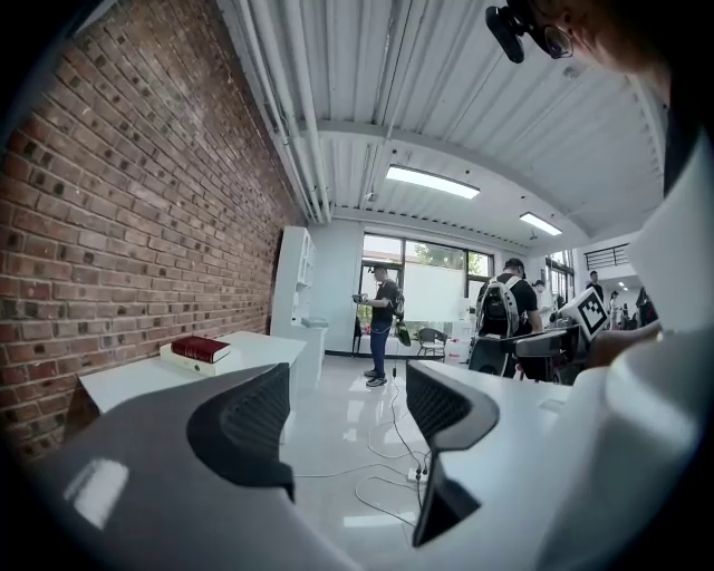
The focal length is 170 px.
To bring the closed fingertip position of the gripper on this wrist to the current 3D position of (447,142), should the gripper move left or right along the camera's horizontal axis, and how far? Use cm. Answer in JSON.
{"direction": "right", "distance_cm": 108.3}

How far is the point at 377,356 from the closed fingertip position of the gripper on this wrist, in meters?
2.395

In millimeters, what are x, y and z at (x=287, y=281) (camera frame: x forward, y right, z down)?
(1853, -733, -5)

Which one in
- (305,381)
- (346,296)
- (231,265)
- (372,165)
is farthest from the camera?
(346,296)

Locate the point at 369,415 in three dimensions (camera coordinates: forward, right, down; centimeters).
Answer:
(139.5, 18.2, 131.8)

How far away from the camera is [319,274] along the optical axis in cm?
317.1

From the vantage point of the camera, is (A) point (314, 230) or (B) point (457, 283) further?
(B) point (457, 283)

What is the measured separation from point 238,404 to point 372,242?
3661 mm

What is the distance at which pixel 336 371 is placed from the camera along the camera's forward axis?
93.65 inches

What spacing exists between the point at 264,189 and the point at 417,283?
3306mm

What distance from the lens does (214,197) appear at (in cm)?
79.6

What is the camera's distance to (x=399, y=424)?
1252mm

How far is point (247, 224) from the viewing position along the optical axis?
1.224 metres

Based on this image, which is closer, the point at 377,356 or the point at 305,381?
the point at 305,381

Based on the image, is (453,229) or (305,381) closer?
(305,381)

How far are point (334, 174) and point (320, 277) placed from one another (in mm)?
1806

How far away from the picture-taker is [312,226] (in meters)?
3.259

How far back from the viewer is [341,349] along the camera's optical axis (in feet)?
10.139

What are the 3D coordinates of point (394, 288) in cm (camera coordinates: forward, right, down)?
(232.6, 60.7, 8.8)

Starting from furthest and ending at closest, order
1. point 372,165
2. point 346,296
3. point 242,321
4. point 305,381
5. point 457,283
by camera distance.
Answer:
1. point 457,283
2. point 346,296
3. point 372,165
4. point 305,381
5. point 242,321

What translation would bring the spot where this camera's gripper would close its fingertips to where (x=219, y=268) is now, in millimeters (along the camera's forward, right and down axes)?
(852, -898, -147)

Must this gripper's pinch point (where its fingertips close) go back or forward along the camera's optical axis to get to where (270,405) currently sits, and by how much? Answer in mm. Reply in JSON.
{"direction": "back", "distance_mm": 27}

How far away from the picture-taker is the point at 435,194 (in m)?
2.467

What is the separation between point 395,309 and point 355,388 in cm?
118.9

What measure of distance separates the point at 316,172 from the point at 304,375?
236.5cm

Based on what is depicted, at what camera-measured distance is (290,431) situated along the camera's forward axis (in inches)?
41.04

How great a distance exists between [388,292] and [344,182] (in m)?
1.883
